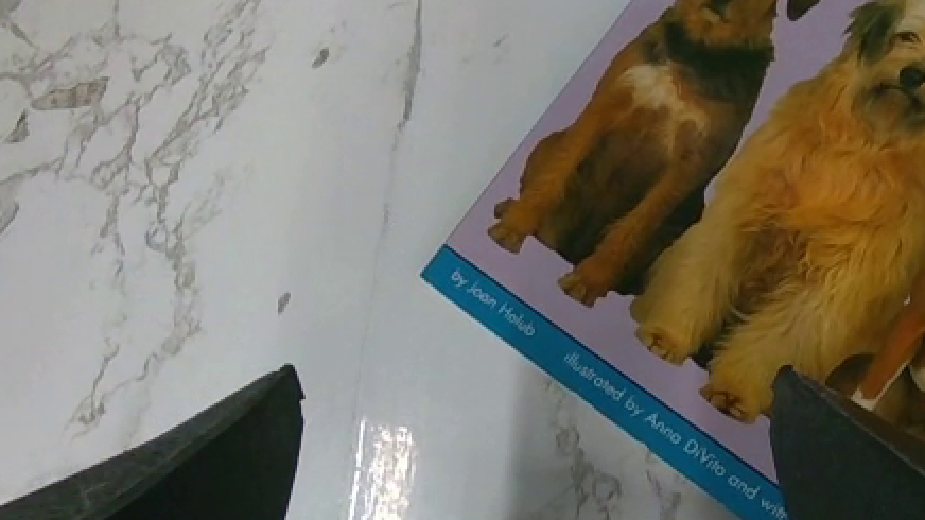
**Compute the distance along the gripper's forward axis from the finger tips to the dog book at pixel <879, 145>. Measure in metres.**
That'd be 0.092 metres.

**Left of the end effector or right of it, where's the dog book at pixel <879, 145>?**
For the dog book at pixel <879, 145>, it's right.

